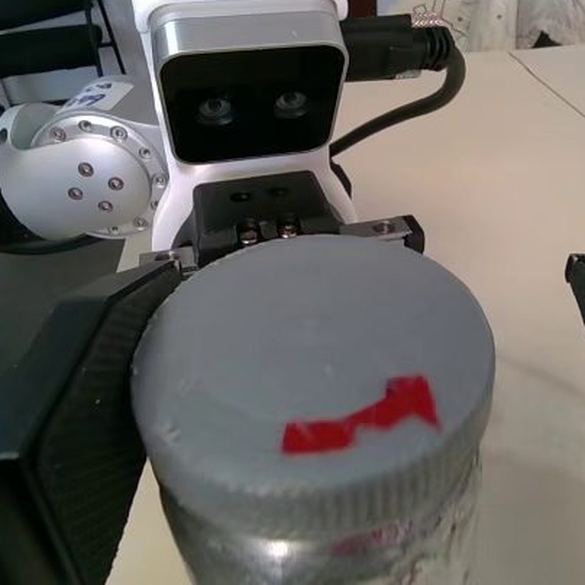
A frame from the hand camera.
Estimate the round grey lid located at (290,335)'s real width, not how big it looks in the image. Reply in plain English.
Maybe 4.4cm.

